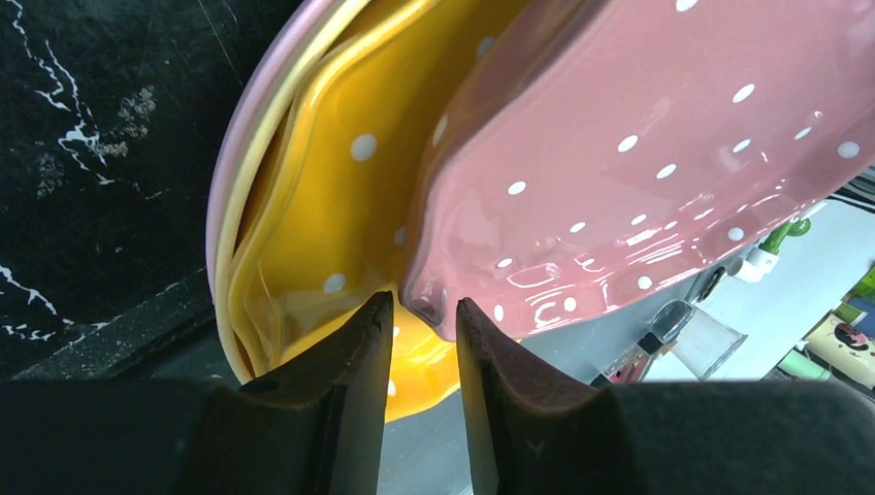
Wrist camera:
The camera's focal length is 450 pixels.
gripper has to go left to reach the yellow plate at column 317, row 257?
Yes.
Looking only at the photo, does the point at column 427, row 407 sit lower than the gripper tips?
Yes.
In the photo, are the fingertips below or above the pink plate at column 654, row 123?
Below.
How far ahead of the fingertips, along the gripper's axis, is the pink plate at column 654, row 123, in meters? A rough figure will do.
Approximately 0.04 m.
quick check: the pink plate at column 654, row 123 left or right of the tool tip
Right.
